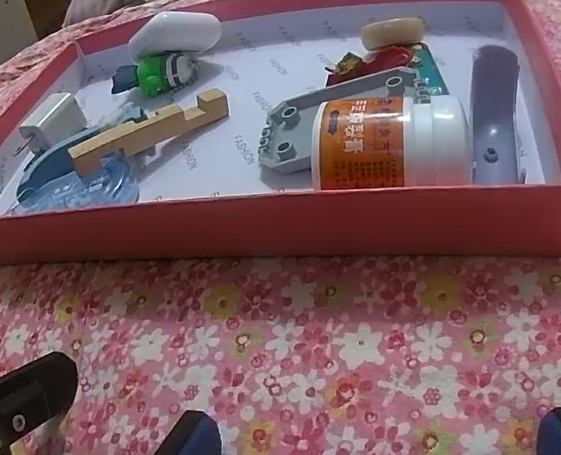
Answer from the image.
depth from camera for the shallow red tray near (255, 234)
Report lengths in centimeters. 15.1 cm
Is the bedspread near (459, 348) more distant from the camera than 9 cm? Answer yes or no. Yes
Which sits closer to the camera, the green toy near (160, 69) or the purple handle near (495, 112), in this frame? The purple handle
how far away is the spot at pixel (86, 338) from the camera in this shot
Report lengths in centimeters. 16.1 cm
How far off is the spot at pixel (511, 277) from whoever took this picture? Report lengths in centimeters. 13.2 cm
